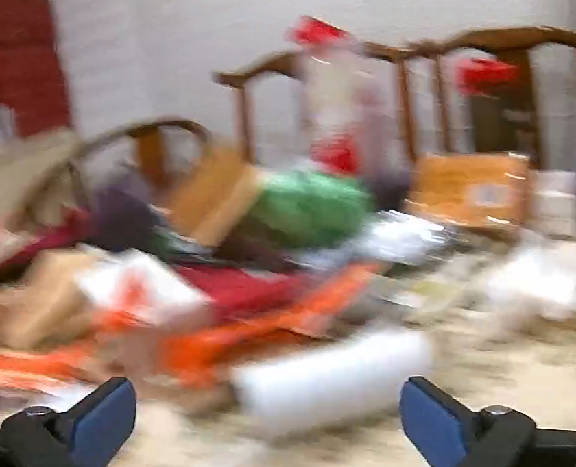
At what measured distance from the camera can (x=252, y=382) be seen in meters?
0.247

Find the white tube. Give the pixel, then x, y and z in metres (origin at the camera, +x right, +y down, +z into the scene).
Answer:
[335,376], at (0.024, 0.072, 0.250)

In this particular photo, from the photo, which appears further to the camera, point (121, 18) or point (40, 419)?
point (121, 18)

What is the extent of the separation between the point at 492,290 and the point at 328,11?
1.222 metres

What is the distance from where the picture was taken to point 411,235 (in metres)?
0.416

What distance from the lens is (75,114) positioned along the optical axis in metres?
1.740

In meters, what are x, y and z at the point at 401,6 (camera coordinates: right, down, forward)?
(0.311, -0.622, 1.284)

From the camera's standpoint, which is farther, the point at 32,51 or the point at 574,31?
the point at 32,51

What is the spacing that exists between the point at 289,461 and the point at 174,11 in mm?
1543

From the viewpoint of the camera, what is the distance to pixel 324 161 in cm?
56.1

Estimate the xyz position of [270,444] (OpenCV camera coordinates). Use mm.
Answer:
(-9, 114, 261)

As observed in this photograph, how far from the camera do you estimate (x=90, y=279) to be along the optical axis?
39.3 centimetres

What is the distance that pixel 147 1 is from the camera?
1.519 metres

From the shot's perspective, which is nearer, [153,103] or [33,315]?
[33,315]

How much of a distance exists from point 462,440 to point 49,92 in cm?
184.4

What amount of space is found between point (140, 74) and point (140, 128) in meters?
0.215

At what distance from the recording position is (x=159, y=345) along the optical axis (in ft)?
1.101

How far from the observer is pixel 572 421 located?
0.225 m
